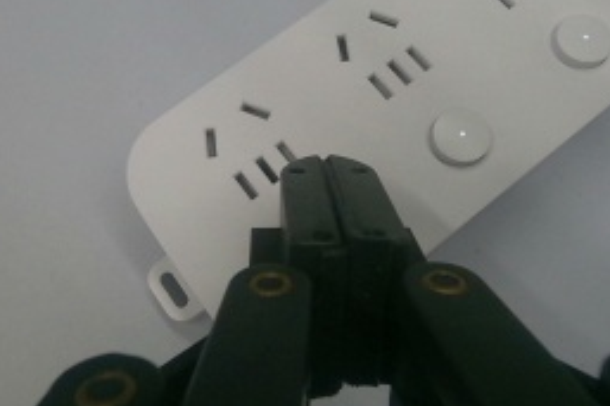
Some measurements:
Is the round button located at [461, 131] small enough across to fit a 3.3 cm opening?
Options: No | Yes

Yes

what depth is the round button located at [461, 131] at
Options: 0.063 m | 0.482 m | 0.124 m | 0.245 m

0.124 m

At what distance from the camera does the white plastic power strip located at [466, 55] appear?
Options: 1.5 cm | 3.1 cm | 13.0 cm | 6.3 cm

13.0 cm

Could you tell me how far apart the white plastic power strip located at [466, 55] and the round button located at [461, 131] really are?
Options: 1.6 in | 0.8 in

0.8 in

